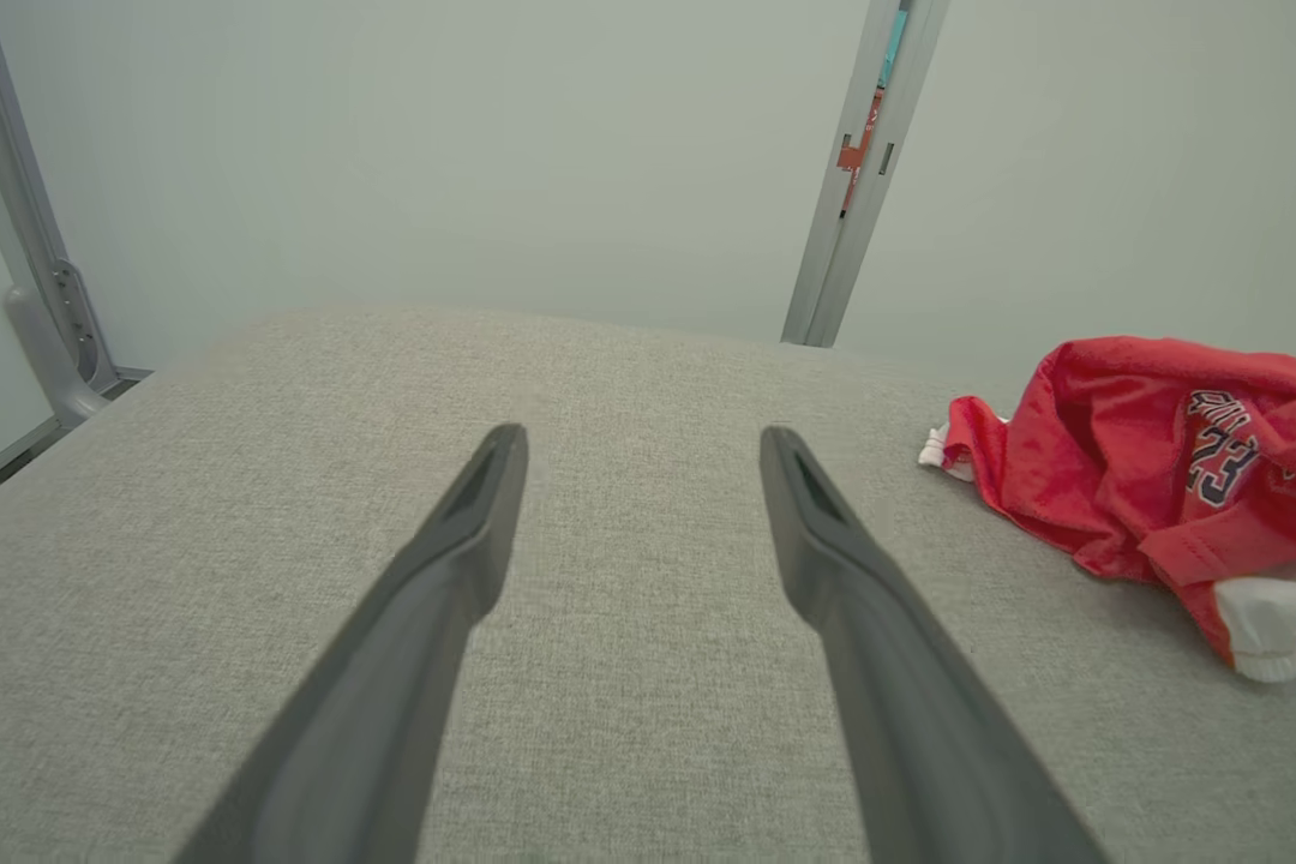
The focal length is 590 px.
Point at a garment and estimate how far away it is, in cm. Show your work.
Pixel: (1165, 468)
Edges: (1117, 578), (1265, 353)
Apparent size = √((1265 - 1117)² + (578 - 353)²) = 269 px
Physical size ≈ 11.2 cm
Distance from the camera = focal length × physical size / apparent size = 590 × 11.2 / 269 = 24.6 cm
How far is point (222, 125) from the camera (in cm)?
67.5
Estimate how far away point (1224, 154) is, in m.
0.648
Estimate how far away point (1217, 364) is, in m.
0.233
